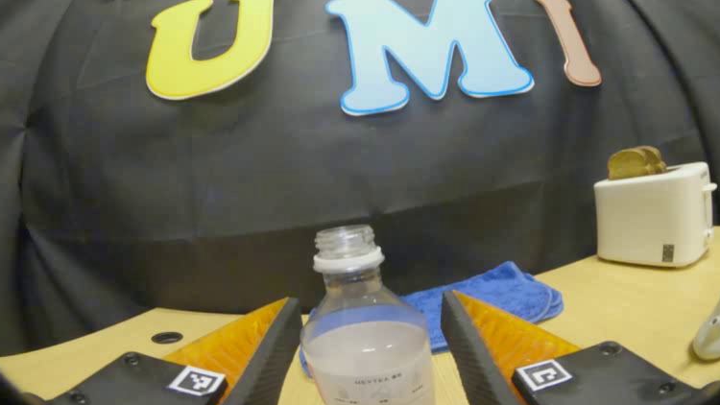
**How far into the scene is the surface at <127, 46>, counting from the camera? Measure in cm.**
49.4 centimeters

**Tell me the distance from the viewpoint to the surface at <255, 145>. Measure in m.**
0.512 meters

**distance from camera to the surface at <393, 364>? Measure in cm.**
12.5 centimeters

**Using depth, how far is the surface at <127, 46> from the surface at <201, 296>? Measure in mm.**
684 millimeters

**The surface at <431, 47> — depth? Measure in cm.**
51.5 centimeters

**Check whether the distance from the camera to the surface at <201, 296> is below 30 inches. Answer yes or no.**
yes

